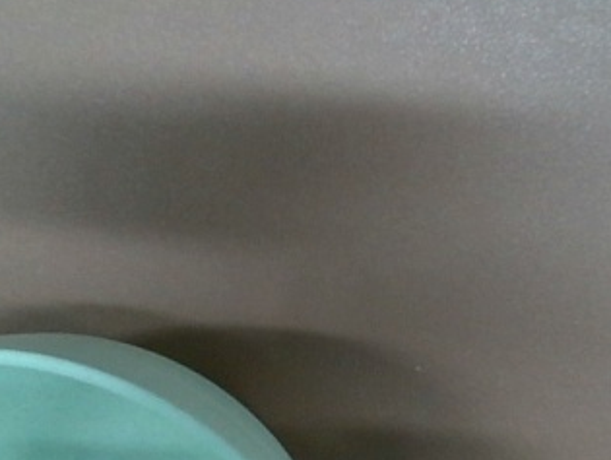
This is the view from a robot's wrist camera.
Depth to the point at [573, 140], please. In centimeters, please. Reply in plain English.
I'd say 16.5 centimeters.
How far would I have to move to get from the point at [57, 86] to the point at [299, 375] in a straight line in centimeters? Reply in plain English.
approx 9.0 centimeters
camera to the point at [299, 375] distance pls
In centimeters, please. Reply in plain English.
The point at [299, 375] sits about 18.6 centimeters away.
